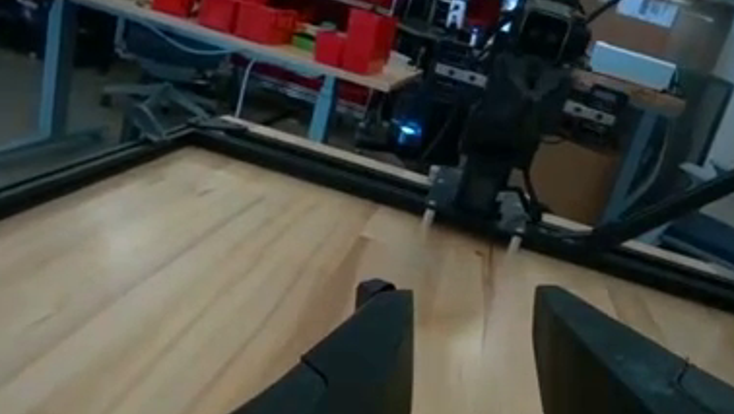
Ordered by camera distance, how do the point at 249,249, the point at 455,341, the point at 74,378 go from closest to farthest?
the point at 74,378 → the point at 455,341 → the point at 249,249

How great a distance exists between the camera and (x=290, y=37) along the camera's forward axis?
241.4 centimetres

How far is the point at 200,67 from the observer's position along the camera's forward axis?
153.50 inches

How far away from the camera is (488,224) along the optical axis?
745 millimetres

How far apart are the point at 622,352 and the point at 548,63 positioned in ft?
1.785

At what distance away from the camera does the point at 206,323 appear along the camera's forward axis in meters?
0.448

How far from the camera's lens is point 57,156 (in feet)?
9.598

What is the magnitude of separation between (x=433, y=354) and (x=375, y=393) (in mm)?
428

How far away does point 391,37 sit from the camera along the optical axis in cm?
228.3

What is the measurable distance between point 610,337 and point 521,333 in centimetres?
48.7

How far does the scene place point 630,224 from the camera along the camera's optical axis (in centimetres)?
72.0

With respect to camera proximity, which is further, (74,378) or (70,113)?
(70,113)

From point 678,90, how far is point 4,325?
92.12 inches

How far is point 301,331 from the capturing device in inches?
18.47

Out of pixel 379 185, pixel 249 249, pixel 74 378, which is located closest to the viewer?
pixel 74 378

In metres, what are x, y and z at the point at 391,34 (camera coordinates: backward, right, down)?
(-2.264, 0.092, -0.621)

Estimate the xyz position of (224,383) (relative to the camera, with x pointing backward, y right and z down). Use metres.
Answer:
(-0.394, -0.087, 0.109)

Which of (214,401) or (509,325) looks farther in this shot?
(509,325)

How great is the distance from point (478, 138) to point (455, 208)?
8.9cm

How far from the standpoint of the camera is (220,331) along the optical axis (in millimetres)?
444

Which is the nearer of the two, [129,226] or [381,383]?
[381,383]

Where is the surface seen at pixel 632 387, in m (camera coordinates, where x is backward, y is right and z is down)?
(-0.067, 0.030, 0.020)

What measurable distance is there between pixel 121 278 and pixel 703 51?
4902mm
